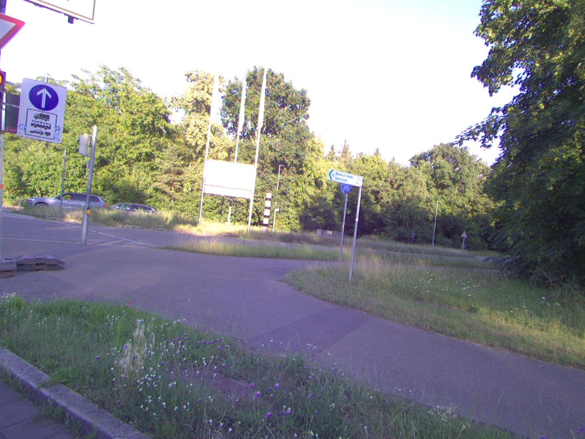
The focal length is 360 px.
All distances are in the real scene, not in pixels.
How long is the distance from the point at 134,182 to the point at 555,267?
132ft

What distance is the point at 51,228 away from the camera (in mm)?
14852

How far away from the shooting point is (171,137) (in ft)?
175

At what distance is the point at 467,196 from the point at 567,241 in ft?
230

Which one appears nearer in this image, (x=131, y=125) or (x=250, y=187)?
(x=250, y=187)

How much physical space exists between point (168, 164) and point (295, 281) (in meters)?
40.7

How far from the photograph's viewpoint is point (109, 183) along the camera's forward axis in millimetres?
39830

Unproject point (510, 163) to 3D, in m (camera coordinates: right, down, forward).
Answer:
(5.53, -1.36, 9.13)

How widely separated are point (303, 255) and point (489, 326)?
9093mm

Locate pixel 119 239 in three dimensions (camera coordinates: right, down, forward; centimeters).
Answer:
(-685, 76, 1431)

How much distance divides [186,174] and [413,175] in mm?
39300

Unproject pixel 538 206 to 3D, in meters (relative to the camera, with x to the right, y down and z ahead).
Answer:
(6.69, -0.34, 9.78)

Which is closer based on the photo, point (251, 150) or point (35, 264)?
point (35, 264)

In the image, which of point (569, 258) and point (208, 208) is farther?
point (208, 208)

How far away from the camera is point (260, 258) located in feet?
43.0

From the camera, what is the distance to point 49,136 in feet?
19.6

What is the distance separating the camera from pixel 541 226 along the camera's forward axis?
9382 millimetres

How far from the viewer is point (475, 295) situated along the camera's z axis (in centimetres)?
828

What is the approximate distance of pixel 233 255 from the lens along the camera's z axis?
1276 centimetres

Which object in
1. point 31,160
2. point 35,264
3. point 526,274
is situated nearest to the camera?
point 35,264

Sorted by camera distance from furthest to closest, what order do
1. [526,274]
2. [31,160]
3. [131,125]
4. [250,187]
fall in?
[131,125]
[31,160]
[250,187]
[526,274]

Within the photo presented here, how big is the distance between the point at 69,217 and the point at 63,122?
14746 millimetres

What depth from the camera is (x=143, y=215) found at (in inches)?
837
